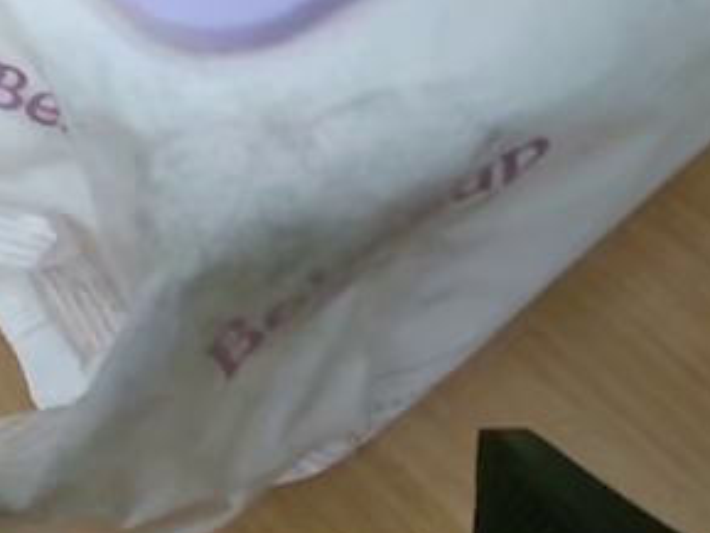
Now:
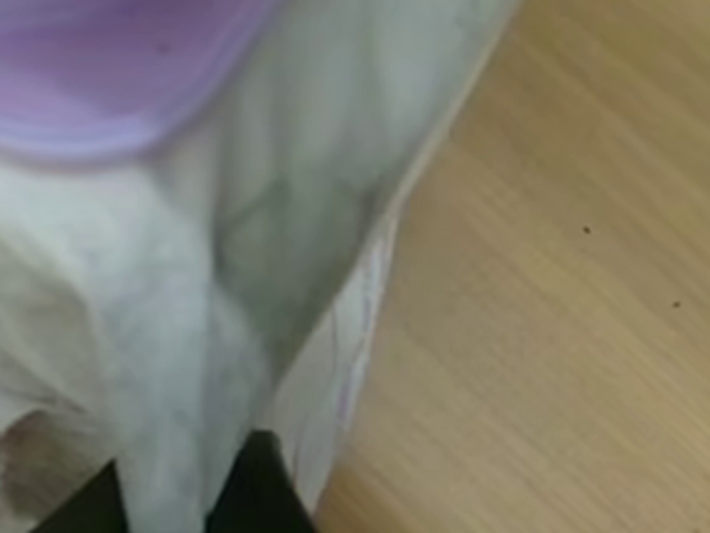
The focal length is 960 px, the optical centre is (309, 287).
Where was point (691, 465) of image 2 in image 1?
out of view
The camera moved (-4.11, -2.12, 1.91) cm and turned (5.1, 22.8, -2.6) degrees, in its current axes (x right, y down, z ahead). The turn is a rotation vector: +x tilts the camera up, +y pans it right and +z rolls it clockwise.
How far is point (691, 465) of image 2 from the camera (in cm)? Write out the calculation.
Same point in image 1: out of view, so can't triangulate
Depth ≈ 17.7 cm
